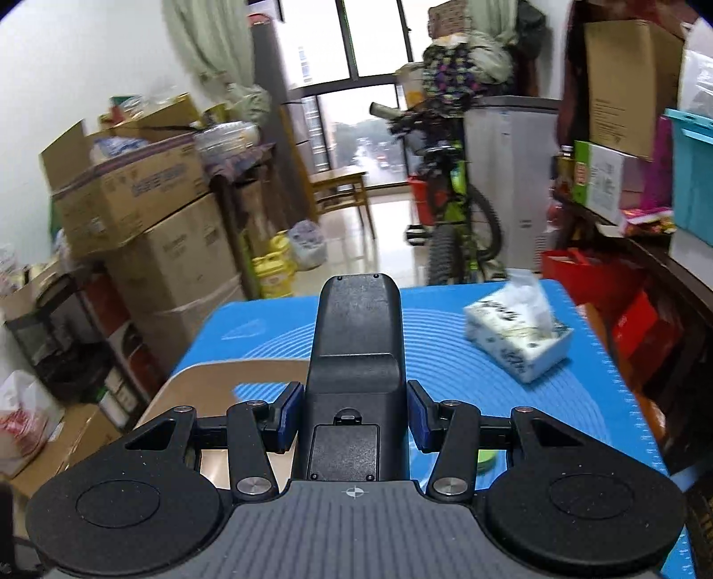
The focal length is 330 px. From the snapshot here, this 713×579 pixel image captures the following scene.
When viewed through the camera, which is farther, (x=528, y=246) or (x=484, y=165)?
(x=484, y=165)

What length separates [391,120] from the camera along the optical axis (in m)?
1.172

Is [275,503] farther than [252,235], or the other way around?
[252,235]

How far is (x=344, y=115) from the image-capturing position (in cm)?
268.4

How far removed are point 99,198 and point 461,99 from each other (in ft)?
4.360

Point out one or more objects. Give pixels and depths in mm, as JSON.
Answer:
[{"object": "tissue pack", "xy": [519, 338], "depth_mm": 375}, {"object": "black remote control", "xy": [356, 351], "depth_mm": 140}, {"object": "bicycle", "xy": [450, 214], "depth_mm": 962}]

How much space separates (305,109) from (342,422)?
3123 mm

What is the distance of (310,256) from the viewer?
1.782 meters

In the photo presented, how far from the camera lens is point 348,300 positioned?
0.545 feet

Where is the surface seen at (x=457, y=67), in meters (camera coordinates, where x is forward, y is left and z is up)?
(1.477, -0.590, 1.428)

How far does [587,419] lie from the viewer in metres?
0.308

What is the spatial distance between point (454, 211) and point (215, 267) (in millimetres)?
831

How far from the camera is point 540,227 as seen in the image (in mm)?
1281

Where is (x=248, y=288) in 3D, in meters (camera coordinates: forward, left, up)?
(1.391, 0.467, 0.109)

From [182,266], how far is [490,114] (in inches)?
55.16

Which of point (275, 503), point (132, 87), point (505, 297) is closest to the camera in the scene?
point (275, 503)

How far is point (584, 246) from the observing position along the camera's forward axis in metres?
1.020

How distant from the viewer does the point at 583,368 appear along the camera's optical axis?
0.373m
